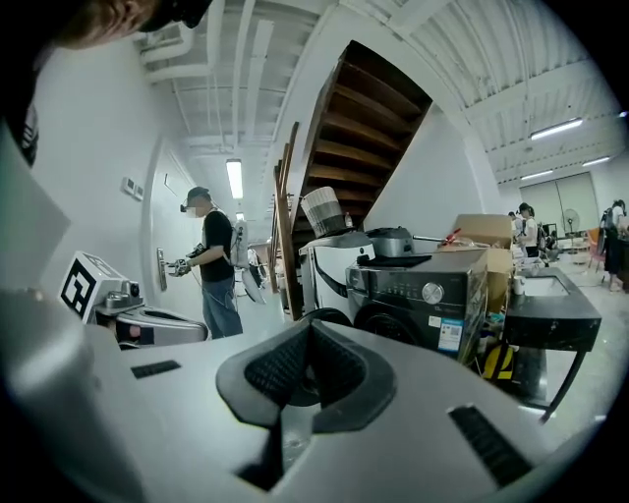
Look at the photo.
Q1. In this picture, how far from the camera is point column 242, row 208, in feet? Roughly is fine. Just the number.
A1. 13

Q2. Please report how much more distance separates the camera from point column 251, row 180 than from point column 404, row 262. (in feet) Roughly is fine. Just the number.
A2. 7

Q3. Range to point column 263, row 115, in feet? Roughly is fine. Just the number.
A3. 4

